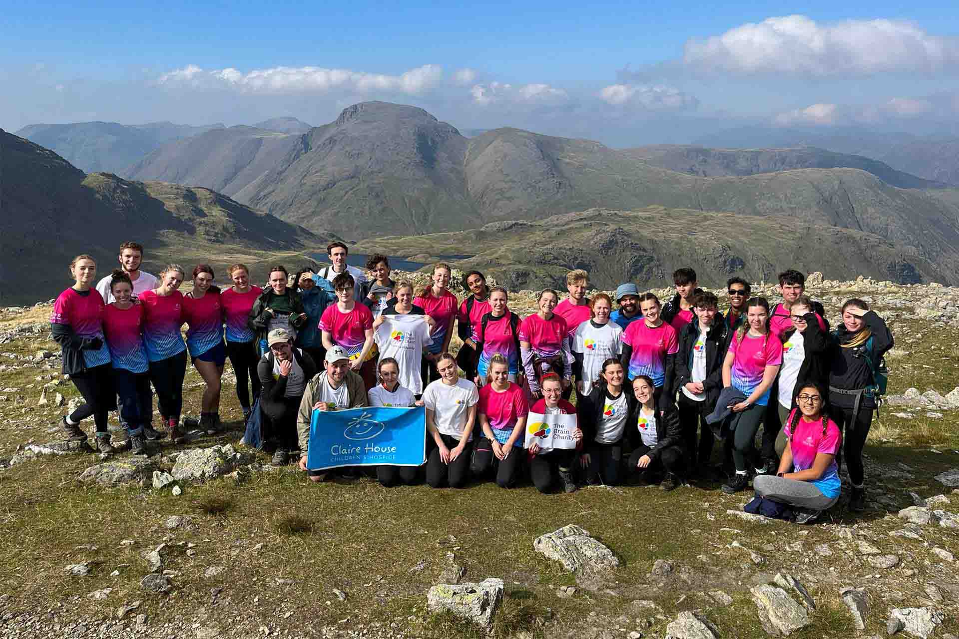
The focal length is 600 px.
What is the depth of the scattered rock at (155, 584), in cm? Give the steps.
Edge pixels: (140, 583), (171, 583)
True size ≈ 35.8 cm
Size in the image = 171 − 140 = 31 px
Distance from the camera = focal length × true size / size in the image = 600 × 35.8 / 31 = 692.9 cm
